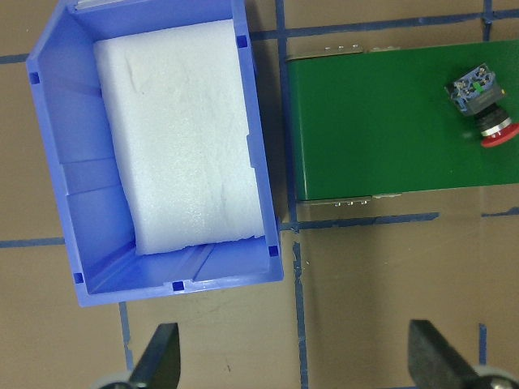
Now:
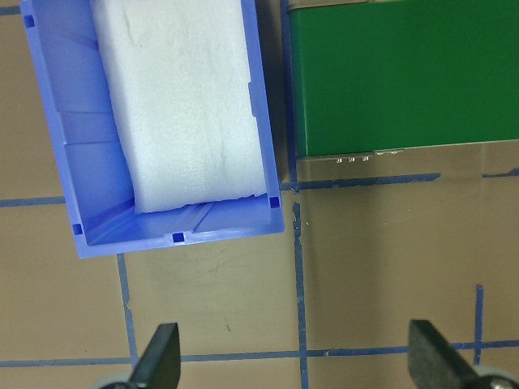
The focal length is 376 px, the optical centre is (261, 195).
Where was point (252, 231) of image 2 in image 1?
[251, 279]
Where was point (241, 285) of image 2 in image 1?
[242, 325]
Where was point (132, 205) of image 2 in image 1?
[133, 247]
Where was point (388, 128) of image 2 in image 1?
[386, 173]
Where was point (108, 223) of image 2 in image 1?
[109, 268]
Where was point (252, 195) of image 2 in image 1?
[252, 237]
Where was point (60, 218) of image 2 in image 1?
[62, 259]
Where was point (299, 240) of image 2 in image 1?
[300, 279]
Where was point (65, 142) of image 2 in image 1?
[67, 193]
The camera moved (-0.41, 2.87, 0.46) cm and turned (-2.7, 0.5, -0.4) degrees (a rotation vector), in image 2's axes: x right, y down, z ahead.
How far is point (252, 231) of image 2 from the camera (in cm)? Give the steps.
Match in image 1: (251, 279)
Lens distortion: small
Without the rotation = (251, 279) rotated by (2.7, -0.5, 0.4) degrees = (247, 261)
Parallax in y = 261 - 231 = 30 px
Pixels from centre = 261 - 195 = 66 px
Depth = (focal length * move down - pixels from centre * move ahead) / parallax = (376 * 2.87 - 66 * 0.46) / 30 = (1079.12 - 30.36) / 30 = 1048.76 / 30 = 35.0 cm
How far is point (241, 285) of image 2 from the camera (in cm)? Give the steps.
Match in image 1: (242, 325)
Lens distortion: small
Without the rotation = (242, 325) rotated by (2.7, -0.5, 0.4) degrees = (238, 305)
Parallax in y = 305 - 285 = 20 px
Pixels from centre = 305 - 195 = 110 px
Depth = (focal length * move down - pixels from centre * move ahead) / parallax = (376 * 2.87 - 110 * 0.46) / 20 = (1079.12 - 50.6) / 20 = 1028.52 / 20 = 51.4 cm
